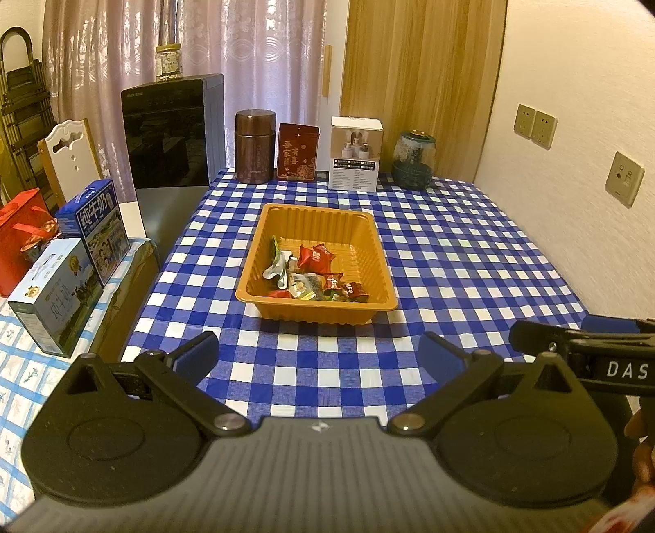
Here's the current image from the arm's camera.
Work out how far the orange tray at x=381, y=283 is from the camera's viewpoint.

45.1 cm

Let me know the depth of the snacks at x=315, y=277.

50.9 cm

how much deeper in the frame is the white box at x=355, y=153 than the desk at x=471, y=254

14.4 cm

